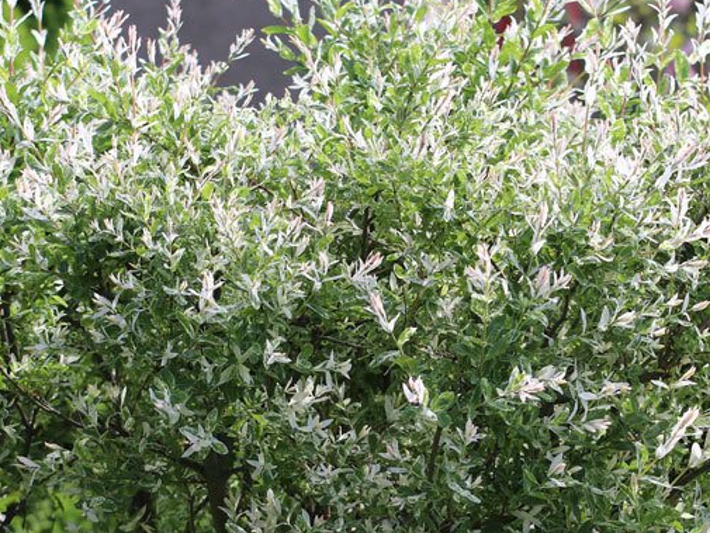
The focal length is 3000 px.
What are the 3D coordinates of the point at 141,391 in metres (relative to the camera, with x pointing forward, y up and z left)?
(6.55, -0.27, 0.47)

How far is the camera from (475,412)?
19.4 ft

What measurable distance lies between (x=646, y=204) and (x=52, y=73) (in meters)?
1.57

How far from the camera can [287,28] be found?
275 inches

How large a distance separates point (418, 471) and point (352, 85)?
1144mm

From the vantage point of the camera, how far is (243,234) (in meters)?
6.18

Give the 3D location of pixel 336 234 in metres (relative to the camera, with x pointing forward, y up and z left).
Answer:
(6.67, 0.07, 0.04)

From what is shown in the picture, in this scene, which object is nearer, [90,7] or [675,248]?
[675,248]

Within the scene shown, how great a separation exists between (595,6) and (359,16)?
21.5 inches

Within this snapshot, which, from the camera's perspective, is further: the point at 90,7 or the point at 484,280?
the point at 90,7

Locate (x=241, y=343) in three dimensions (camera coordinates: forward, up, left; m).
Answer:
(6.13, -0.16, 0.23)

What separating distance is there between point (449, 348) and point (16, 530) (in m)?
0.97

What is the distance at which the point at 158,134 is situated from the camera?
262 inches

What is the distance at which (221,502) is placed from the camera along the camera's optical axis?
6.56 m

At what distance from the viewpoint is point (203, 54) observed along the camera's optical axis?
1658 centimetres

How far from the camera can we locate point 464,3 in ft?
23.2

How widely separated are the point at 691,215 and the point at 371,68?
0.80 meters

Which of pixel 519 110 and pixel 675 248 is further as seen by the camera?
pixel 519 110

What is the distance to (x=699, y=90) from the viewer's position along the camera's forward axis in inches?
282

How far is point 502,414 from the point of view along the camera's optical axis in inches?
233

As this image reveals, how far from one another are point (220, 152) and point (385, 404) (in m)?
0.73
